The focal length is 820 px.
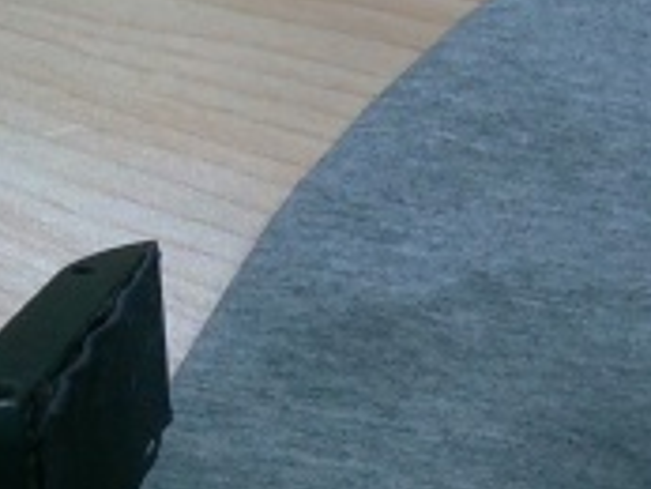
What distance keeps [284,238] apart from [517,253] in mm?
37

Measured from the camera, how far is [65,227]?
14.1cm

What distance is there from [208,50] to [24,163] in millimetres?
39

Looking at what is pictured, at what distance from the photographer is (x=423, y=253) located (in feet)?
0.42

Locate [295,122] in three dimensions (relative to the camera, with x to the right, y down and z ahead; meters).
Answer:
(-0.005, -0.022, 0.147)

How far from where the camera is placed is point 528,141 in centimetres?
13.6

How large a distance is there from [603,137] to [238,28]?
71mm

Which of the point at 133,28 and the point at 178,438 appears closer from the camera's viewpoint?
the point at 178,438

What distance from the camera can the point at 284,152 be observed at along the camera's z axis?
14.4 cm

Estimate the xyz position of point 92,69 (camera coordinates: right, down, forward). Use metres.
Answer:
(-0.043, -0.033, 0.155)

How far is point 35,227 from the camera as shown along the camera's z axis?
141 millimetres

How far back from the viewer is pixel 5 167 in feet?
0.48

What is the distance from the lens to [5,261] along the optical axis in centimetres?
13.9

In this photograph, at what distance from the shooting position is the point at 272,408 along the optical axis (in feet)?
0.40

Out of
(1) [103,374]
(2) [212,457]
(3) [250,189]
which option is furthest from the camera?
(3) [250,189]

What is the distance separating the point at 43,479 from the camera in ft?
0.22

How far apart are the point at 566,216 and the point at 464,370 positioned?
0.03 meters

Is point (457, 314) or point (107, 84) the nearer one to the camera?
point (457, 314)

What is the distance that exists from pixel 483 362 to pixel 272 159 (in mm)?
51

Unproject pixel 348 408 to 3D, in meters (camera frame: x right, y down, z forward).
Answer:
(0.004, 0.024, 0.120)

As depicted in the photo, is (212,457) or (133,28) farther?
(133,28)

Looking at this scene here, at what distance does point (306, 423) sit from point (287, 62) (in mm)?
68

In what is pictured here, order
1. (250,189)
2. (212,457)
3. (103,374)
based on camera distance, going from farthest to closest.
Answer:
(250,189)
(212,457)
(103,374)
